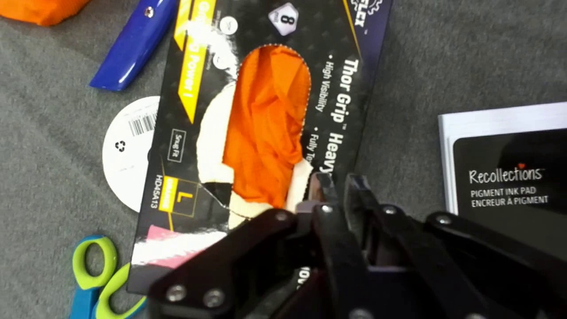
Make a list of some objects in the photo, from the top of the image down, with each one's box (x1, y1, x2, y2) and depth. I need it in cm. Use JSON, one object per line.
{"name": "blue utility knife", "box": [90, 0, 178, 91], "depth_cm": 27.9}
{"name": "green and blue scissors", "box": [69, 235, 146, 319], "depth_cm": 29.9}

